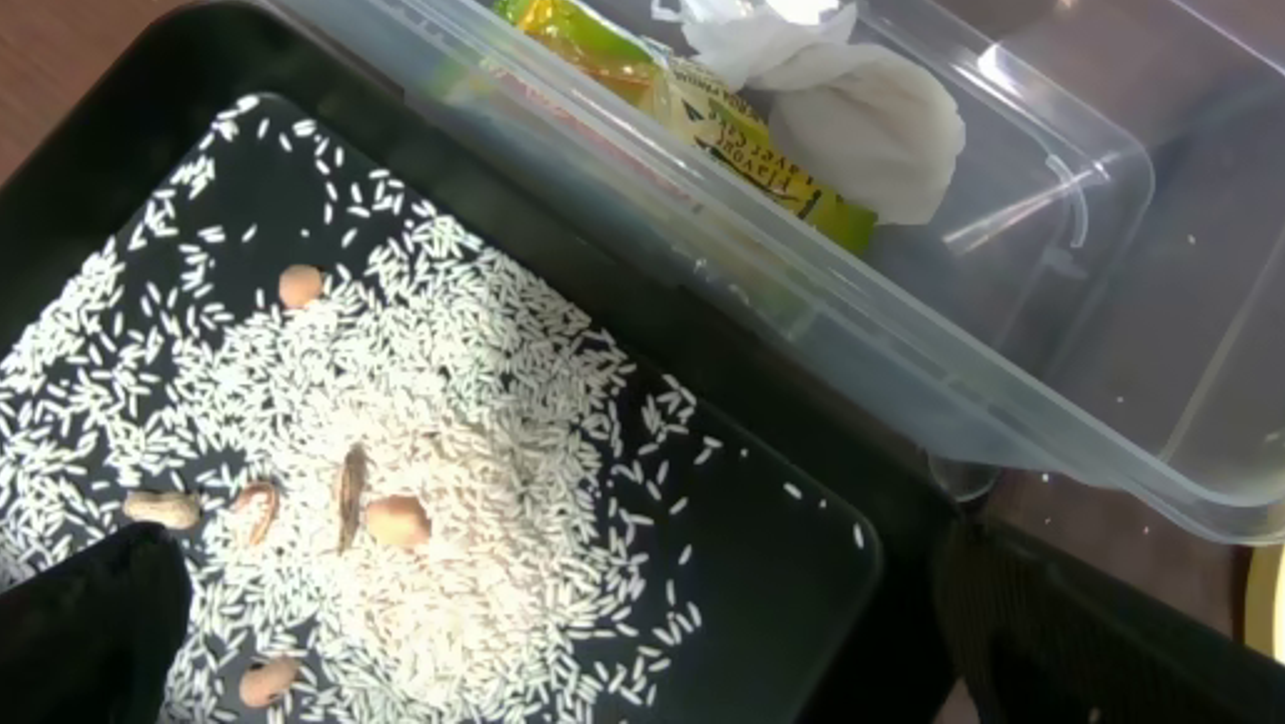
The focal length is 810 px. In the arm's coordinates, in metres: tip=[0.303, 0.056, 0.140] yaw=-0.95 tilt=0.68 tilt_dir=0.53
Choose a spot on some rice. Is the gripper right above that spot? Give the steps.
Rice: pixel (425, 478)
Going straight down, the gripper lands at: (512, 503)
Gap right in the image: about -0.026 m
Gap up in the image: about 0.007 m
Image right, in the arm's axes = (cos(yaw), sin(yaw)) = (cos(-0.95), sin(-0.95)) = (0.582, -0.813)
Image up, in the arm's axes = (-sin(yaw), cos(yaw)) = (0.813, 0.582)
Move = gap right * image right + gap up * image up = -0.026 * (0.582, -0.813) + 0.007 * (0.813, 0.582) = (-0.009, 0.025) m
Target = tip + move = (0.303, 0.056) + (-0.009, 0.025) = (0.294, 0.081) m
Length of the move = sqrt((-0.009)^2 + 0.025^2) = 0.027 m
Lined up (within 0.02 m)? 0.027 >= 0.02, so no
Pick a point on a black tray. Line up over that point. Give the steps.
Black tray: pixel (48, 176)
Going straight down, the gripper lands at: (512, 503)
Gap right in the image: about -0.130 m
Gap up in the image: about 0.087 m
Image right, in the arm's axes = (cos(yaw), sin(yaw)) = (cos(-0.95), sin(-0.95)) = (0.582, -0.813)
Image up, in the arm's axes = (-sin(yaw), cos(yaw)) = (0.813, 0.582)
Move = gap right * image right + gap up * image up = -0.130 * (0.582, -0.813) + 0.087 * (0.813, 0.582) = (-0.005, 0.156) m
Target = tip + move = (0.303, 0.056) + (-0.005, 0.156) = (0.298, 0.212) m
Length of the move = sqrt((-0.005)^2 + 0.156^2) = 0.156 m
Lined up before moving (within 0.02 m)? 0.156 >= 0.02, so no
